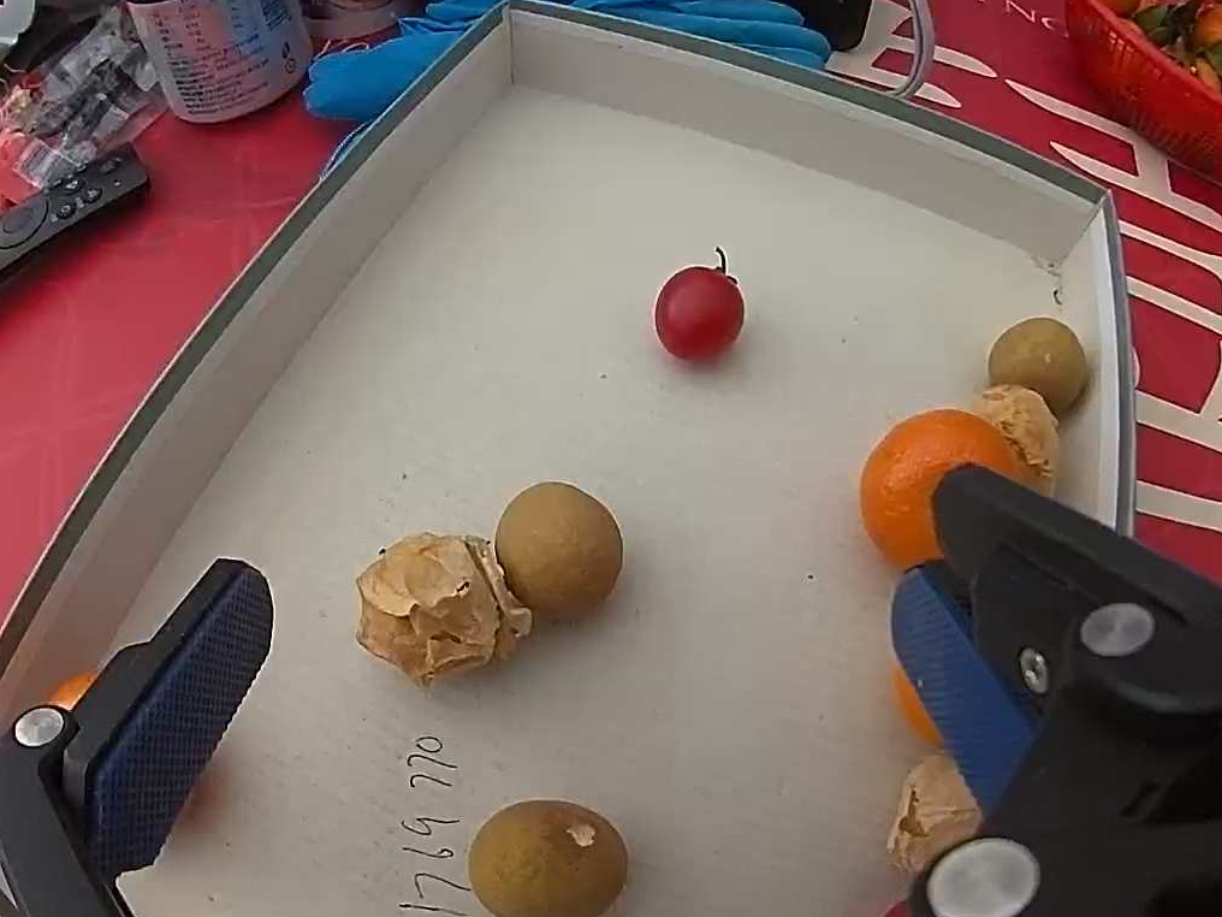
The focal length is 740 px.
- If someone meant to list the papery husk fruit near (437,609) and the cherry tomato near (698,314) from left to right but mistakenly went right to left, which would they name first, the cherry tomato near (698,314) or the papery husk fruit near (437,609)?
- The cherry tomato
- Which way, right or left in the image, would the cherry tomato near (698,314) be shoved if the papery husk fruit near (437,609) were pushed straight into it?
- Right
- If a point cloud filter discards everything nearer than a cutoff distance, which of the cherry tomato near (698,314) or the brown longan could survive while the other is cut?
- The cherry tomato
